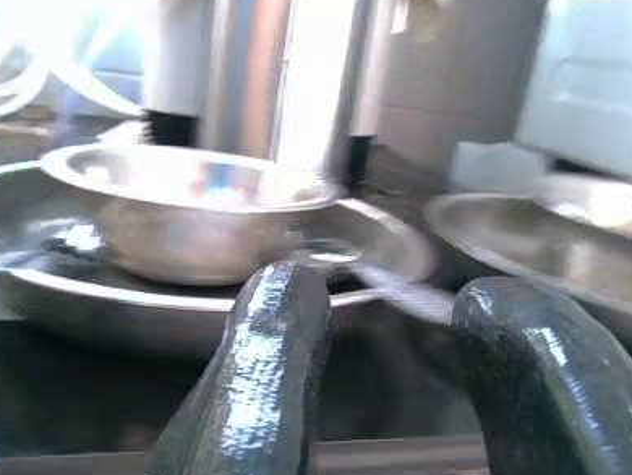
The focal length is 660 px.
Depth to point (250,243), please. A rough figure will do.
about 10 in
Please tell me the depth of point (179,133) as seen from the camera. A rough figure will do.
about 22 in
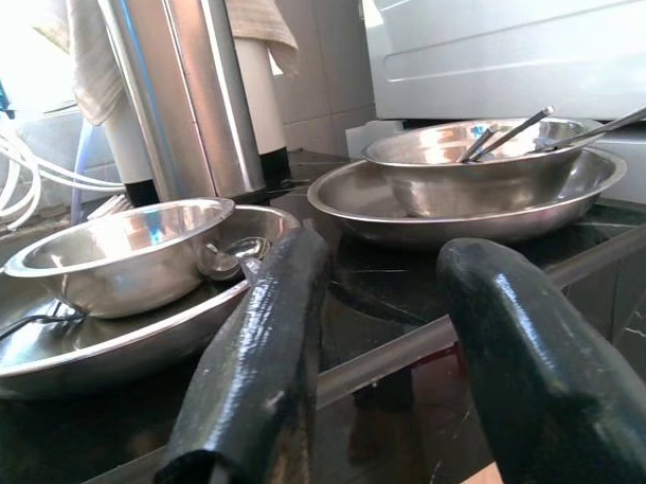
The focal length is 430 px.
Depth to point (353,307), please. A rough figure will do.
about 8 in
Please tell me the depth of point (520,41) as seen from the camera. A rough figure will do.
about 15 in
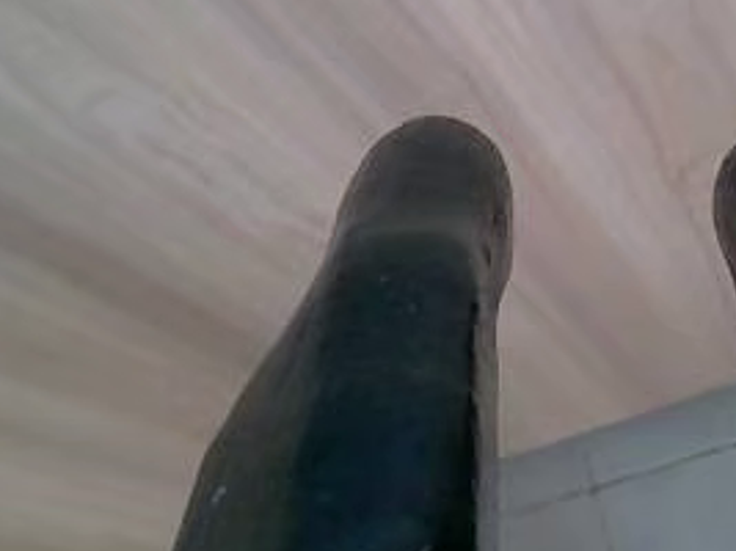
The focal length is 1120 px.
Depth to point (219,227), please. A rough figure will do.
about 17 in
Please tell me the depth of point (122,323) as seen from the camera. A rough figure will do.
about 19 in
